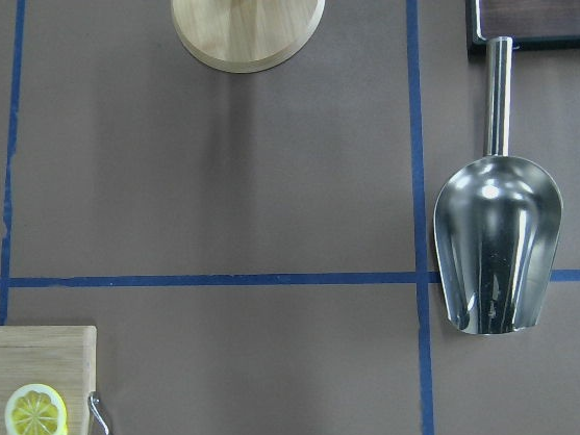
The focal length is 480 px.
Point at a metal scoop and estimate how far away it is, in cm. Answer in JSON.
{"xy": [499, 208], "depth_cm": 38.6}
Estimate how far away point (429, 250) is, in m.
0.427
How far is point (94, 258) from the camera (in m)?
0.470
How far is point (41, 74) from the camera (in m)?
0.499
